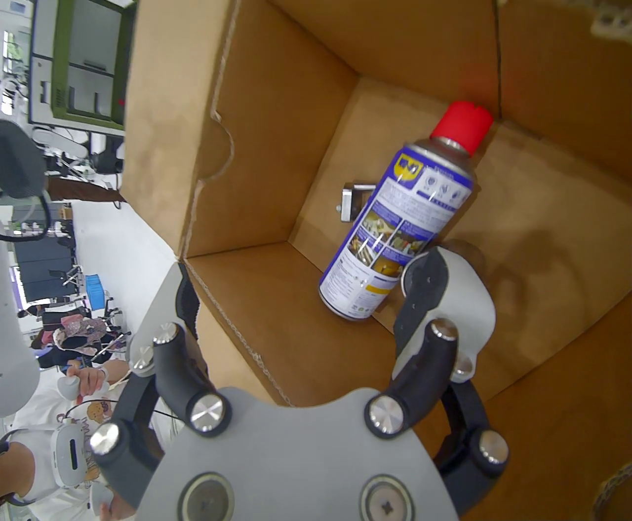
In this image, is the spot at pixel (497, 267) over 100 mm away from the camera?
Yep.
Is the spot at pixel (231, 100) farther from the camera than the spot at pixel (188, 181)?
Nope.
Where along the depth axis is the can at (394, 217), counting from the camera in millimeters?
About 181 mm.
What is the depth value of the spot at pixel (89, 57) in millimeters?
About 1050 mm.
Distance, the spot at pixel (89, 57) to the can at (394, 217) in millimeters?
About 1756 mm.
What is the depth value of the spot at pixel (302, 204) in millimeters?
About 316 mm.
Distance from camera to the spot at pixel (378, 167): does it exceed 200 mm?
Yep.
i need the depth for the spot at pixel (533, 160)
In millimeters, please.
About 167 mm.
